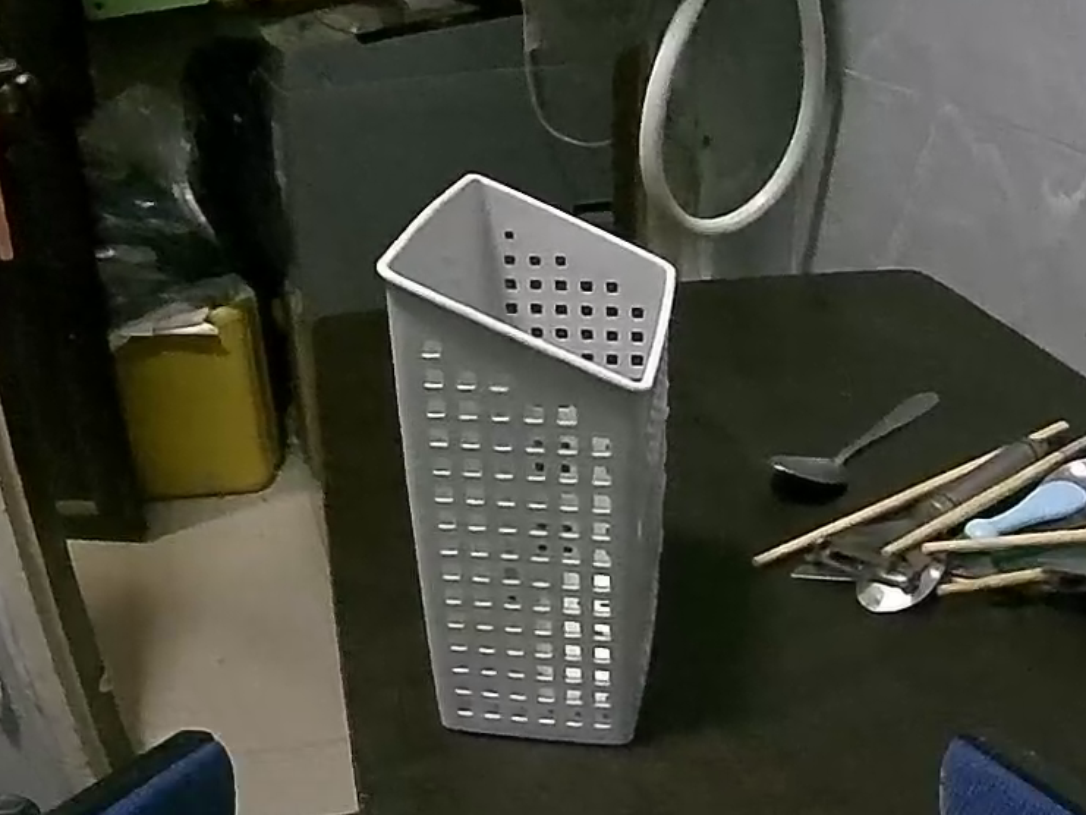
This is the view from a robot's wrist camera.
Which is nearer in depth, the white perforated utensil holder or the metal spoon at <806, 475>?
The white perforated utensil holder is the nearer one.
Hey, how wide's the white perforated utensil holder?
Somewhere near 0.082 meters.
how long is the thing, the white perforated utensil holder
Approximately 0.205 meters.
